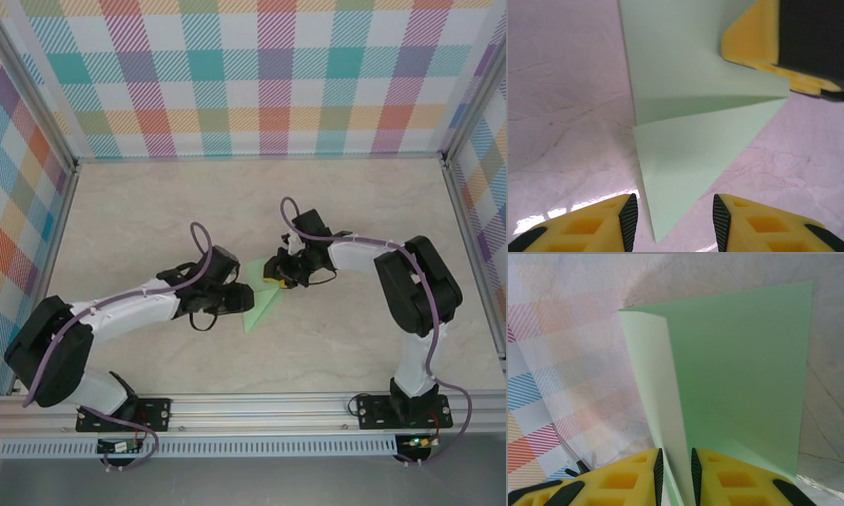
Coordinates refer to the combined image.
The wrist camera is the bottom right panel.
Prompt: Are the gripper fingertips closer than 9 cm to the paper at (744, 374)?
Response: Yes.

